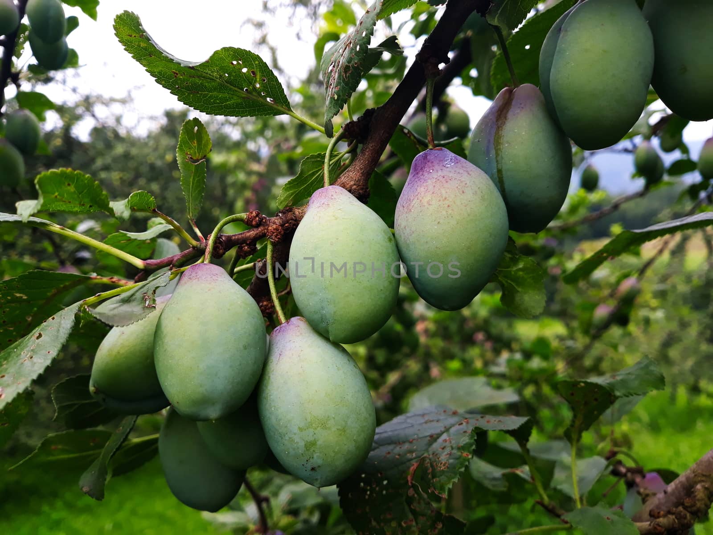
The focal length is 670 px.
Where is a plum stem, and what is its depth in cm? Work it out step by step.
Position in the image: (272, 284)
Edges: (268, 238), (280, 323)
Apparent size = √((280 - 268)² + (323 - 238)²) = 86 px
Real size ≈ 2.4 cm
Depth = focal length × real size / apparent size = 670 × 2.4 / 86 = 18.7 cm
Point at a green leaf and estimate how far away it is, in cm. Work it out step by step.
Position in the image: (206, 77)
Edges: (114, 31), (291, 109)
Apparent size = √((291 - 114)² + (109 - 31)²) = 193 px
Real size ≈ 5.8 cm
Depth = focal length × real size / apparent size = 670 × 5.8 / 193 = 20.1 cm
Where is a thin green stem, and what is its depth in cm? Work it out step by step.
Position in the image: (87, 242)
Edges: (13, 222), (144, 265)
Apparent size = √((144 - 13)² + (265 - 222)²) = 138 px
Real size ≈ 4.2 cm
Depth = focal length × real size / apparent size = 670 × 4.2 / 138 = 20.4 cm
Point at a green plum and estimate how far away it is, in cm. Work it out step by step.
Position in the image: (314, 405)
Edges: (290, 319), (336, 482)
Apparent size = √((336 - 290)² + (482 - 319)²) = 169 px
Real size ≈ 4.3 cm
Depth = focal length × real size / apparent size = 670 × 4.3 / 169 = 17.0 cm
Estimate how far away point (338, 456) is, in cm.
16.7
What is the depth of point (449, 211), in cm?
17.1
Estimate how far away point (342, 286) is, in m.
0.167
